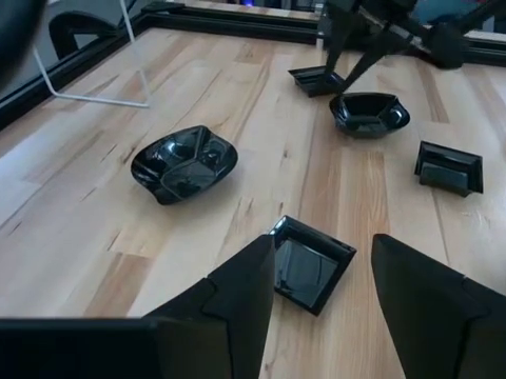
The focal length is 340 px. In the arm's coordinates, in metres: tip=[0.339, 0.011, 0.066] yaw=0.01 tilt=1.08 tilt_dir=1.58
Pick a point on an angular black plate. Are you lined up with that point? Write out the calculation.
Angular black plate: pixel (314, 257)
Going straight down, the gripper lands at: (312, 364)
Error right in the image ~ 0.004 m
Error up in the image ~ 0.073 m
Image right, in the arm's axes = (cos(yaw), sin(yaw)) = (cos(0.01), sin(0.01)) = (1.000, 0.010)
Image up, in the arm's axes = (-sin(yaw), cos(yaw)) = (-0.010, 1.000)
Move = error right * image right + error up * image up = 0.004 * (1.000, 0.010) + 0.073 * (-0.010, 1.000) = (0.003, 0.073) m
Goal = tip + move = (0.339, 0.011) + (0.003, 0.073) = (0.342, 0.084) m
Length of the move = sqrt(0.003**2 + 0.073**2) = 0.073 m
Lined up (within 0.02 m)? 0.073 >= 0.02, so no
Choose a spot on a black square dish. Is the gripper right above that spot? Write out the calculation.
Black square dish: pixel (188, 161)
Going straight down, the gripper lands at: (312, 364)
Error right in the image ~ -0.104 m
Error up in the image ~ 0.160 m
Image right, in the arm's axes = (cos(yaw), sin(yaw)) = (cos(0.01), sin(0.01)) = (1.000, 0.010)
Image up, in the arm's axes = (-sin(yaw), cos(yaw)) = (-0.010, 1.000)
Move = error right * image right + error up * image up = -0.104 * (1.000, 0.010) + 0.160 * (-0.010, 1.000) = (-0.106, 0.159) m
Goal = tip + move = (0.339, 0.011) + (-0.106, 0.159) = (0.233, 0.170) m
Length of the move = sqrt((-0.106)**2 + 0.159**2) = 0.191 m
Lined up (within 0.02 m)? 0.191 >= 0.02, so no
